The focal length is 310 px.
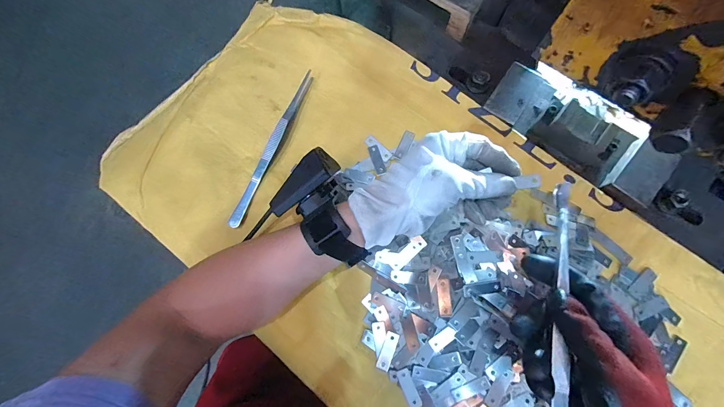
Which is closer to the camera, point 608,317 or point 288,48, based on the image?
point 608,317

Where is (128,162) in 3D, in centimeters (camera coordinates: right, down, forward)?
(-27.8, -4.8, 37.1)

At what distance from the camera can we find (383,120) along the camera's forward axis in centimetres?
36.9

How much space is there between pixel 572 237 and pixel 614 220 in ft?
0.166

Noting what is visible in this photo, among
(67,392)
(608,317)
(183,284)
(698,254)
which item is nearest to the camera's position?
(67,392)

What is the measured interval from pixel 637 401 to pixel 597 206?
0.663 feet

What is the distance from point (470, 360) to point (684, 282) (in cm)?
22.7

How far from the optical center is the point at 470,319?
0.971 ft

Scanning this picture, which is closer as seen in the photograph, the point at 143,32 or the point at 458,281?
the point at 458,281

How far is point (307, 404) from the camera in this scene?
421 millimetres

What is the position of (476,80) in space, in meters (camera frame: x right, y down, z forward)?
(0.133, -0.143, 0.361)

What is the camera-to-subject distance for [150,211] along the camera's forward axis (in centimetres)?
35.1

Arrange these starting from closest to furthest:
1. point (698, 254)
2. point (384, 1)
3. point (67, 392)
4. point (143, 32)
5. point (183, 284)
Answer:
1. point (67, 392)
2. point (183, 284)
3. point (698, 254)
4. point (384, 1)
5. point (143, 32)

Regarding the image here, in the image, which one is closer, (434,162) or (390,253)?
(434,162)

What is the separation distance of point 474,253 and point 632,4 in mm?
215

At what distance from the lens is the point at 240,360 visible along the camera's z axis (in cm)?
42.8

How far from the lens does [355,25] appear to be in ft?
1.245

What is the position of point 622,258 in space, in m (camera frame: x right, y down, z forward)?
(0.267, 0.056, 0.320)

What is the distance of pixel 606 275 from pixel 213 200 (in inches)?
16.33

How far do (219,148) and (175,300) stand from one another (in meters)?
0.165

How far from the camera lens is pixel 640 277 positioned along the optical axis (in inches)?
12.33

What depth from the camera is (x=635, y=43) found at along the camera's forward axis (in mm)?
163

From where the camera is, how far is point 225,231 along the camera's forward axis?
336mm
